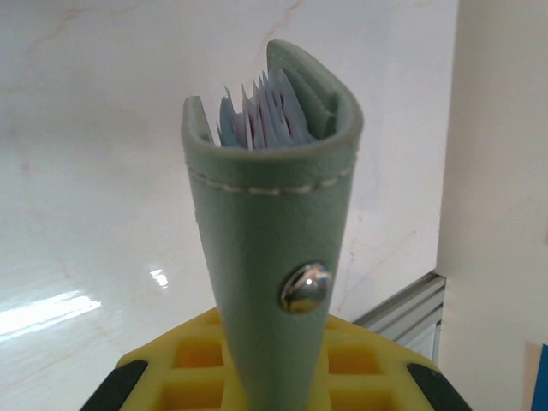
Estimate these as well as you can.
Depth estimate for the spot at x=521, y=185, please. Reply in plain English. 0.406 metres, roughly.
distance camera the spot at x=509, y=216
Reply in plain English. It's 0.421 metres away.
Give the depth of the spot at x=374, y=208 relative to the camera. Reply in plain English. 0.349 metres from the camera.
How far is the spot at x=26, y=278 from me, looking through this camera? Reply in plain English. It's 0.163 metres away.
Give the 3D distance separating the spot at x=509, y=216 and the spot at x=104, y=56. Reply in plain English. Best guess: 0.469 metres.
Does the camera see the spot at x=144, y=336 from a shorter distance than the spot at x=103, y=39? No
camera to the spot at x=104, y=56 distance pls
Reply in plain English. The spot at x=104, y=56 sits about 0.169 metres away.
Quick check: how far is the spot at x=374, y=208 from the spot at x=144, y=336? Reply in plain English. Just about 0.246 metres.
